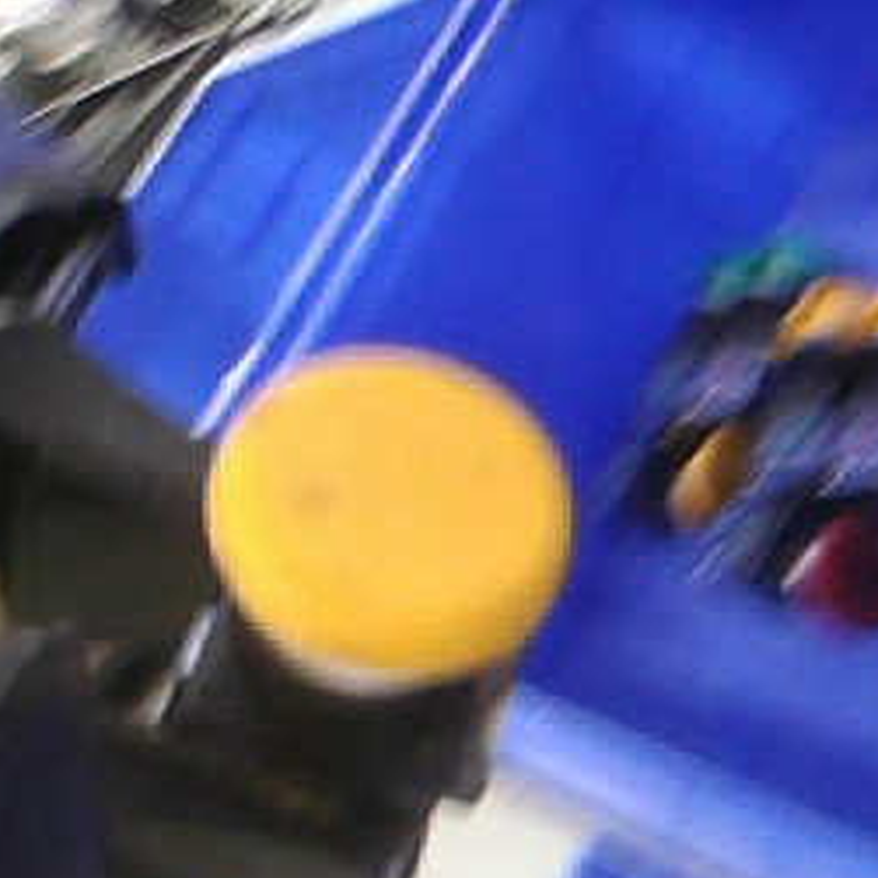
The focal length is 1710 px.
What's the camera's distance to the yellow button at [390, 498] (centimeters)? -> 17.4 centimeters.
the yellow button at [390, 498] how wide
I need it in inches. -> 1.5 inches.
